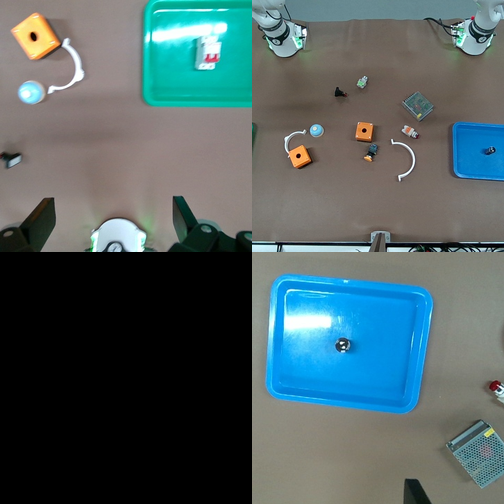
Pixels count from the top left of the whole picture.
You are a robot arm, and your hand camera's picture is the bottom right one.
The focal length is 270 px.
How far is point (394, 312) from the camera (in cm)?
57.3
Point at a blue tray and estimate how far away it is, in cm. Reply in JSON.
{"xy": [277, 334], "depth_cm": 58.6}
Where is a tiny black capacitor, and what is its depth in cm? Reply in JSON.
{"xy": [344, 346], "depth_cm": 54.4}
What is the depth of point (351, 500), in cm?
65.9
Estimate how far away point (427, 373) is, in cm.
59.4
